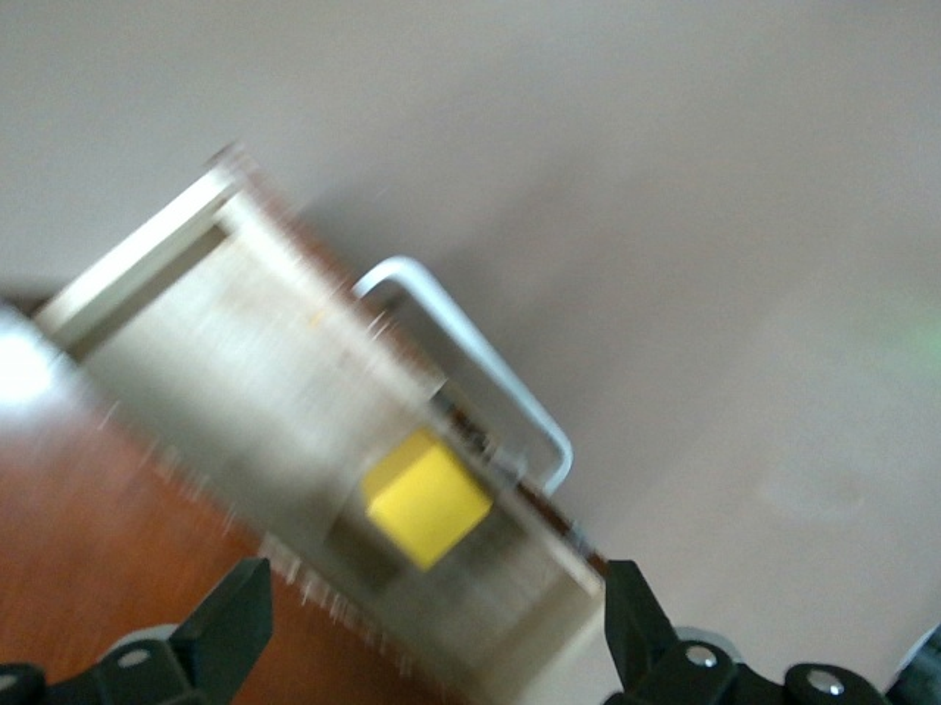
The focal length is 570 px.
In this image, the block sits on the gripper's left.
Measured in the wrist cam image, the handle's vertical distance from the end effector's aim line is 3.6 centimetres up.
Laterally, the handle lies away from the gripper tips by 0.9 centimetres to the right.
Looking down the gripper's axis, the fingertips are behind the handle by 31.5 centimetres.
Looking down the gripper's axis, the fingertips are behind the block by 13.1 centimetres.
